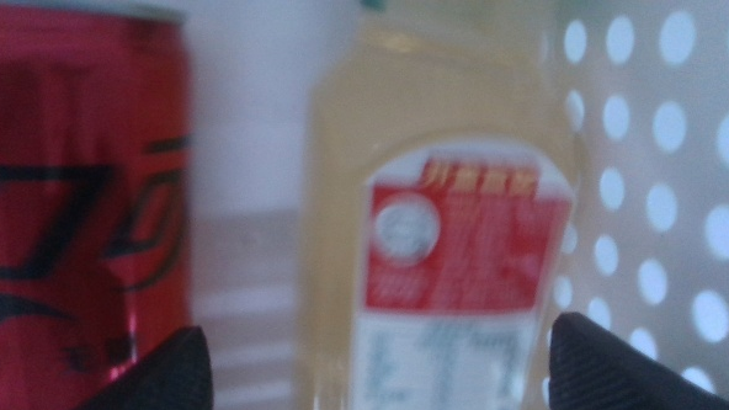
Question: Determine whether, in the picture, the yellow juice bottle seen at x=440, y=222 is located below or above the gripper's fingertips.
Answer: Above.

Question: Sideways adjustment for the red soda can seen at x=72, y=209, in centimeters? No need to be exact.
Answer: Left: 9 cm.

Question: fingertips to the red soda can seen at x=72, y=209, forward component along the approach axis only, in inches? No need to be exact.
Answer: 2 in.

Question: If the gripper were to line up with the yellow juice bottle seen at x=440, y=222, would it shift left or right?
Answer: Right.

